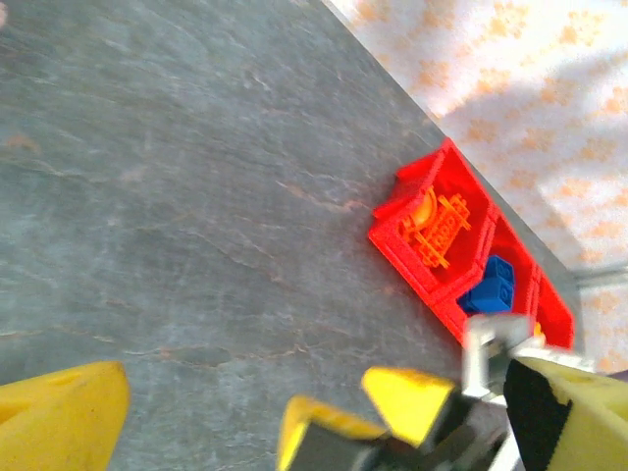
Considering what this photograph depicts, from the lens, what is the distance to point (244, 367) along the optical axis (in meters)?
0.325

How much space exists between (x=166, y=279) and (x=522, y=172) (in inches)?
26.86

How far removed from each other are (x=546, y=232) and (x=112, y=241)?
84.2cm

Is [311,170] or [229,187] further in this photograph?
[311,170]

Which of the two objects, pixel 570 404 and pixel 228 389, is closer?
pixel 570 404

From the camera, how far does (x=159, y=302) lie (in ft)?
0.976

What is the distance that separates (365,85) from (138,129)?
1.142 feet

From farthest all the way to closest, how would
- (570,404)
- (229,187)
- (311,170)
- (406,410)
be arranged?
(311,170), (229,187), (406,410), (570,404)

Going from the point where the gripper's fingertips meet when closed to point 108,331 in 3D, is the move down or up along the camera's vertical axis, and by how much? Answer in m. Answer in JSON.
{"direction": "down", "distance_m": 0.032}

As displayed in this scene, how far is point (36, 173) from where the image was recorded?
270 millimetres

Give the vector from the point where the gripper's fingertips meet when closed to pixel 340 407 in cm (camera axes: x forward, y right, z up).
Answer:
(28.0, 2.9, -13.2)

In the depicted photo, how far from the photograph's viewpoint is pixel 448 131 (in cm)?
68.3

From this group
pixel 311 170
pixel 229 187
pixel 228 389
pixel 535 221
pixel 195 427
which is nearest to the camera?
pixel 195 427

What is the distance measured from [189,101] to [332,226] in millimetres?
194

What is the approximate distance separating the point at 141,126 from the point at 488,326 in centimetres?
30.3

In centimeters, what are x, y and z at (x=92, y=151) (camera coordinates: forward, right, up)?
(29.8, -16.8, 6.6)

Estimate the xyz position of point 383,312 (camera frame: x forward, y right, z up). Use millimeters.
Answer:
(448, 86, -88)

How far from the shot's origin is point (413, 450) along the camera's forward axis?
0.170m

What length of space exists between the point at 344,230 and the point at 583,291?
758 millimetres

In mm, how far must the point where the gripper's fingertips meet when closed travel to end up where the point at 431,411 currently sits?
198

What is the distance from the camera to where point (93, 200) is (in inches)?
11.35

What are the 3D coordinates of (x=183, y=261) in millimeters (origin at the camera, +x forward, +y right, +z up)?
(318, -104, -21)

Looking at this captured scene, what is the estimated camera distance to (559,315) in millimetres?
590

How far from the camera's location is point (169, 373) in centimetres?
28.8

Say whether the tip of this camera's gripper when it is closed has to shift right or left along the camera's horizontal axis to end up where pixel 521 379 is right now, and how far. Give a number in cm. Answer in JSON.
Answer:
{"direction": "right", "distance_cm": 4.6}

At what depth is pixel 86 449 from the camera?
0.081m

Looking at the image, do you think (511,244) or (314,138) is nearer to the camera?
(314,138)
